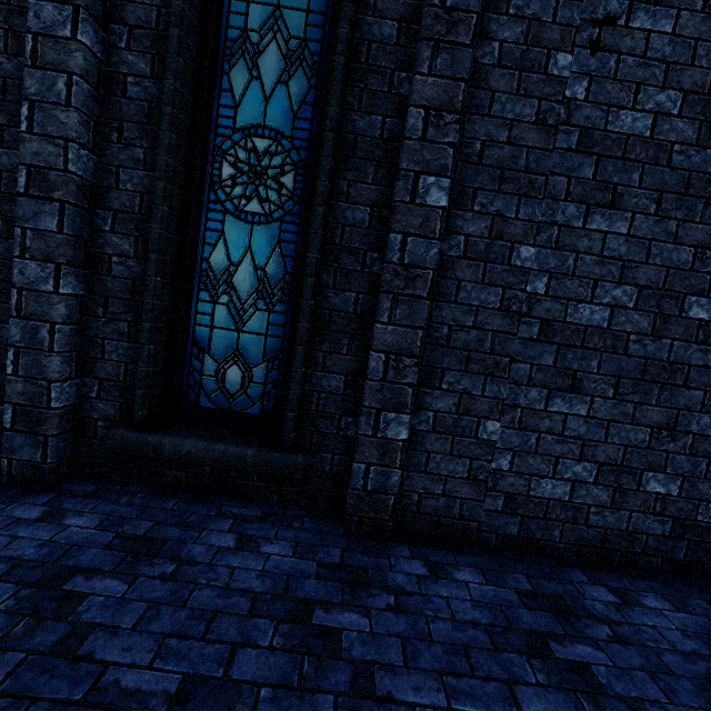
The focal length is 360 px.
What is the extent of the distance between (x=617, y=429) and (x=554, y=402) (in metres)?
0.61

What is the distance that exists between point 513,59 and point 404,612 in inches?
163

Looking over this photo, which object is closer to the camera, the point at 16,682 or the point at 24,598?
the point at 16,682

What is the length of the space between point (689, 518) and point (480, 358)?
7.88 ft

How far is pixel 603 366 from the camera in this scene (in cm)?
305

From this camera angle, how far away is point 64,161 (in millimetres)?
2812

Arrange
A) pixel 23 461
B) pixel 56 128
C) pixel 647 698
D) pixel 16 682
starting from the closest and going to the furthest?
pixel 16 682
pixel 647 698
pixel 56 128
pixel 23 461

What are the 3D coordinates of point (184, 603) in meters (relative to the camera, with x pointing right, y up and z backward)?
(-1.02, -1.49, -2.13)

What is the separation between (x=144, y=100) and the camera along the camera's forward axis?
3025 mm

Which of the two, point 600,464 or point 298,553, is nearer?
point 298,553

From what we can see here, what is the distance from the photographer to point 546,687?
196cm

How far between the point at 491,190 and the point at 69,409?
4106 mm

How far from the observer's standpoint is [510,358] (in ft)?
9.98

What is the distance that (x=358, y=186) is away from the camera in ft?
10.2

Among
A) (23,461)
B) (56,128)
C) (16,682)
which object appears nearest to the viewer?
(16,682)

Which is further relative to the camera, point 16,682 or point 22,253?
point 22,253

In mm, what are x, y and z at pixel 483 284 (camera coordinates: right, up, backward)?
(1076, 591, -2980)

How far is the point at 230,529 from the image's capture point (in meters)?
2.90

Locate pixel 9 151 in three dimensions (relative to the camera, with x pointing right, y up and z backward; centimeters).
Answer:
(-298, 176, -306)

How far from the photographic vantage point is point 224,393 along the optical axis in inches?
138

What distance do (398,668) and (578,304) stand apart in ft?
9.49

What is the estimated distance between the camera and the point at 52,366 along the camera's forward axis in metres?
2.97

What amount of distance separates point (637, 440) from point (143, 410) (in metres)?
4.38
